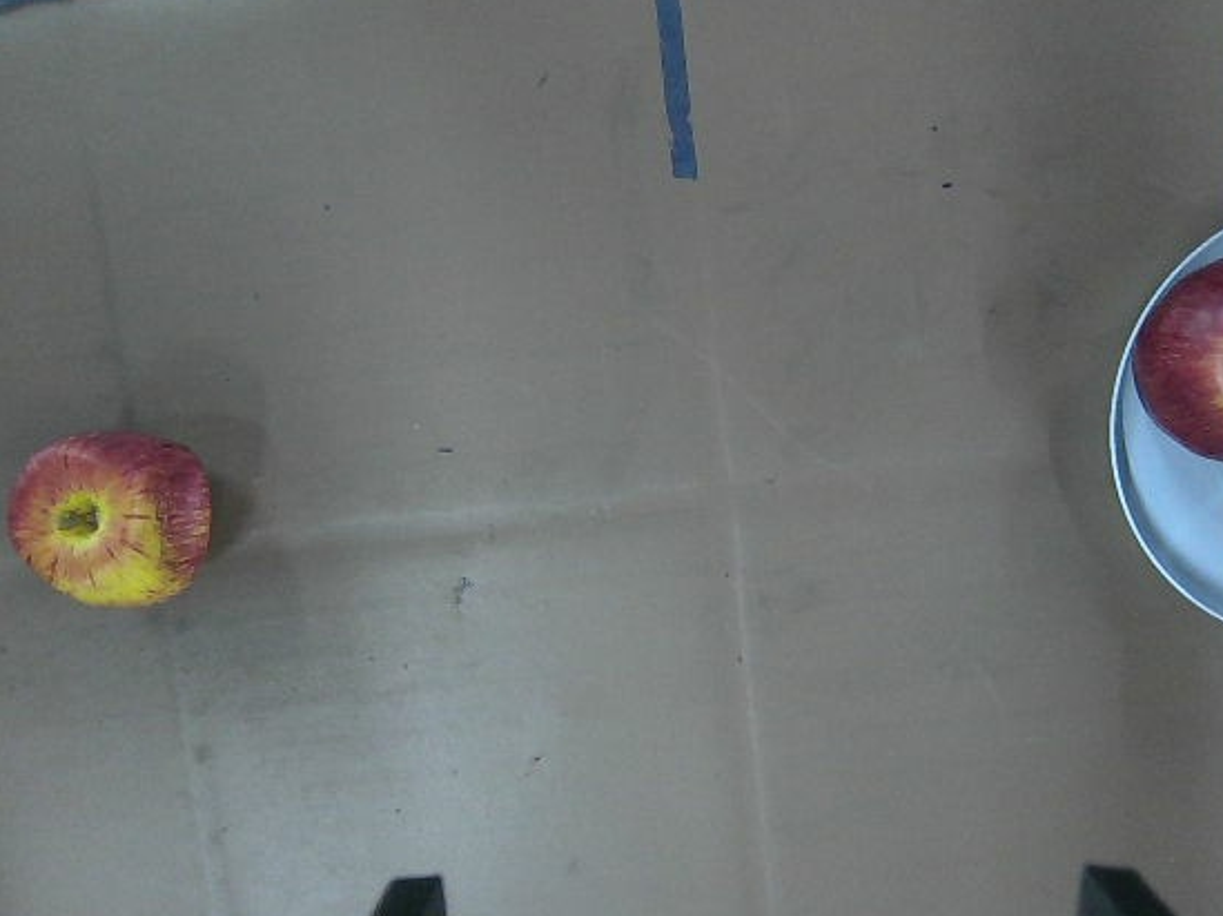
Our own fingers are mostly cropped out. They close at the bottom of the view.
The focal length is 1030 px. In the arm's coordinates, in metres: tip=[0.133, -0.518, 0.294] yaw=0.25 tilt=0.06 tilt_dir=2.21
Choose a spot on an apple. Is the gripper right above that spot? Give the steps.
Apple: pixel (108, 513)
Going straight down, the gripper lands at: (725, 631)
Gap right in the image ≈ -0.231 m
Gap up in the image ≈ 0.058 m
Image right, in the arm's axes = (cos(yaw), sin(yaw)) = (cos(0.25), sin(0.25)) = (0.969, 0.247)
Image up, in the arm's axes = (-sin(yaw), cos(yaw)) = (-0.247, 0.969)
Move = gap right × image right + gap up × image up = -0.231 × (0.969, 0.247) + 0.058 × (-0.247, 0.969) = (-0.238, -0.001) m
Goal = tip + move = (0.133, -0.518) + (-0.238, -0.001) = (-0.105, -0.519) m
Distance to move = √((-0.238)² + (-0.001)²) = 0.238 m
Lined up (within 0.02 m)? 0.238 ≥ 0.02, so no
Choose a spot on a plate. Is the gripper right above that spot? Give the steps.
Plate: pixel (1177, 491)
Going straight down, the gripper lands at: (725, 631)
Gap right in the image ≈ 0.190 m
Gap up in the image ≈ 0.058 m
Image right, in the arm's axes = (cos(yaw), sin(yaw)) = (cos(0.25), sin(0.25)) = (0.969, 0.247)
Image up, in the arm's axes = (-sin(yaw), cos(yaw)) = (-0.247, 0.969)
Move = gap right × image right + gap up × image up = 0.190 × (0.969, 0.247) + 0.058 × (-0.247, 0.969) = (0.170, 0.103) m
Goal = tip + move = (0.133, -0.518) + (0.170, 0.103) = (0.303, -0.415) m
Distance to move = √(0.170² + 0.103²) = 0.199 m
Lined up (within 0.02 m)? 0.199 ≥ 0.02, so no
